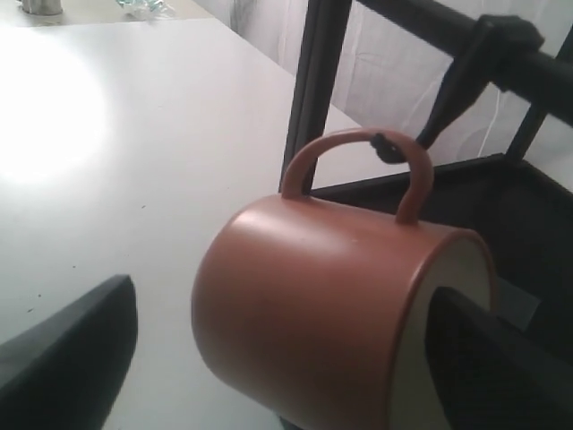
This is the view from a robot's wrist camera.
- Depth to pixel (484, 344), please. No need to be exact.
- Estimated at 8 centimeters.
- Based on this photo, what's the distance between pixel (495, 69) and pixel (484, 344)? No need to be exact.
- About 7 centimeters apart.
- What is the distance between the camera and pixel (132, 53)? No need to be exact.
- Looks like 87 centimeters.
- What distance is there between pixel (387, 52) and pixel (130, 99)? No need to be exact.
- That's roughly 44 centimeters.
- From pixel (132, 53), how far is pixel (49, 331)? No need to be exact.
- Close to 88 centimeters.
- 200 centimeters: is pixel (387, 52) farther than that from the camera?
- No.
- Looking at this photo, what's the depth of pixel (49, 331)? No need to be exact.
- 8 centimeters.
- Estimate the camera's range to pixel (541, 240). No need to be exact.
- Approximately 29 centimeters.
